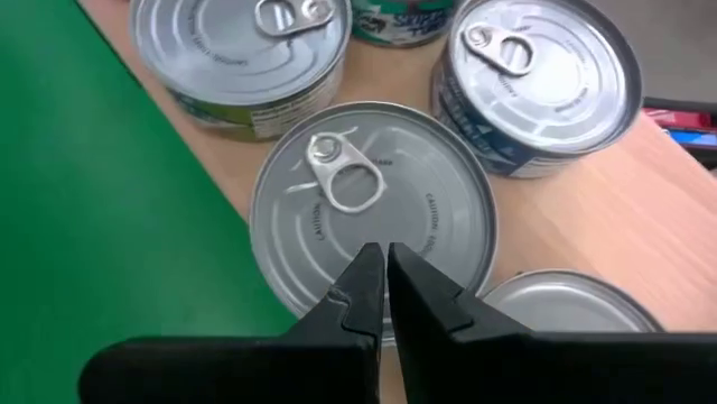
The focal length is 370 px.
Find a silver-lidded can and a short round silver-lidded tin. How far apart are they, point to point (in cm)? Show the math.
Silver-lidded can: at (536, 88), depth ≈ 14.7 cm
Short round silver-lidded tin: at (431, 211), depth ≈ 14.0 cm
Offset across the image ≈ 6.6 cm
Depth offset = 14.7 − 14.0 = 0.7 cm
Distance = √(offset across the image² + depth offset²) = √(6.6² + 0.7²) = 6.6 cm
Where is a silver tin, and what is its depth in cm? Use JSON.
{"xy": [394, 23], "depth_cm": 16.6}
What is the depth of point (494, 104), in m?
0.142
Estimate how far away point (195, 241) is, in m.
0.289
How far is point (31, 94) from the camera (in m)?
0.310
